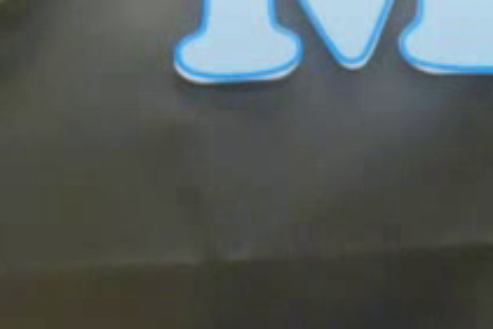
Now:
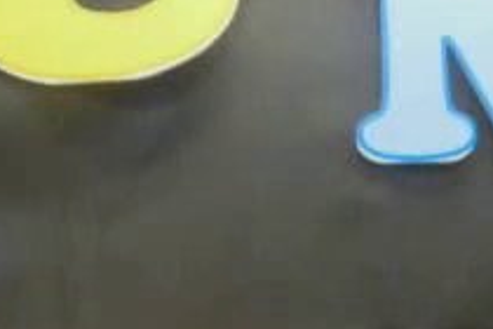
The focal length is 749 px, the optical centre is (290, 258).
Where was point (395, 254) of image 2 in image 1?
[215, 179]
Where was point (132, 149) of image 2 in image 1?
out of view
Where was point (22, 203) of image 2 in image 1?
out of view
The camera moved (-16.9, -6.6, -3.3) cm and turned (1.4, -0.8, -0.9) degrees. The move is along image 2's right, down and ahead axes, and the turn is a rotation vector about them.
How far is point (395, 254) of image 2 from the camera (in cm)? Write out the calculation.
In image 1: (215, 179)
Lens distortion: too large to triangulate
Depth by eye ≈ 75.9 cm
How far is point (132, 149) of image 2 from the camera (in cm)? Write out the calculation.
In image 1: out of view, so can't triangulate
Depth by eye ≈ 76.5 cm
